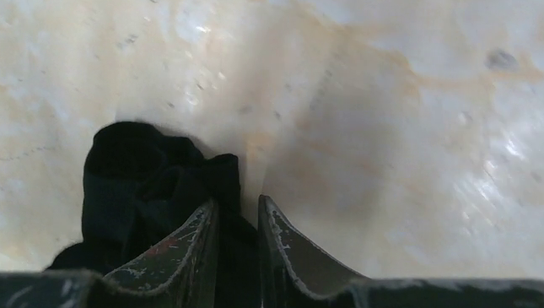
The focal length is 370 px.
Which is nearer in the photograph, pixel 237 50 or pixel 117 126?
pixel 237 50

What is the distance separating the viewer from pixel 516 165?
4.70 inches

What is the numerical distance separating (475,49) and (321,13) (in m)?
0.05

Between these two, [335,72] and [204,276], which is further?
[335,72]

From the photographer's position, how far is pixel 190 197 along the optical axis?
5.43 inches

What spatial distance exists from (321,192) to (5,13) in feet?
0.59

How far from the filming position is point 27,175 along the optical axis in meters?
0.20

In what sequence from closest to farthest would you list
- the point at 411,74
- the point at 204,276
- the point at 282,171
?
the point at 204,276, the point at 411,74, the point at 282,171

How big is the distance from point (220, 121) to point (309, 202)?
0.160 ft

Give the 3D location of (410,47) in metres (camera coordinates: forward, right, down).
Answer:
(0.121, 0.045, -0.035)

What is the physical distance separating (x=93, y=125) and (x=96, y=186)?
0.04m

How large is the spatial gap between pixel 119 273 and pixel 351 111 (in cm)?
9.3

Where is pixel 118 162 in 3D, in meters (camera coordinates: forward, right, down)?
(0.152, -0.066, 0.004)

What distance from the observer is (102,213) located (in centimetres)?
15.6

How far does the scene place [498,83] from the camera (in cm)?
11.6

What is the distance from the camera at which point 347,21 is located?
125mm

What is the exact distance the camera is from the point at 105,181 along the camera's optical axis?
0.488ft

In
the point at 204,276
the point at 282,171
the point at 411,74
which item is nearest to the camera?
the point at 204,276

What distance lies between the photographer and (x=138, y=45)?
15.3 centimetres

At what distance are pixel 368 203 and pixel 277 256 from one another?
60 mm

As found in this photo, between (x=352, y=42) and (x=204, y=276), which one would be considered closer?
(x=204, y=276)

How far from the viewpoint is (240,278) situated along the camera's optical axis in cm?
14.9

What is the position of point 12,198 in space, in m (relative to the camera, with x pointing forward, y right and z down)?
(0.207, -0.155, 0.027)
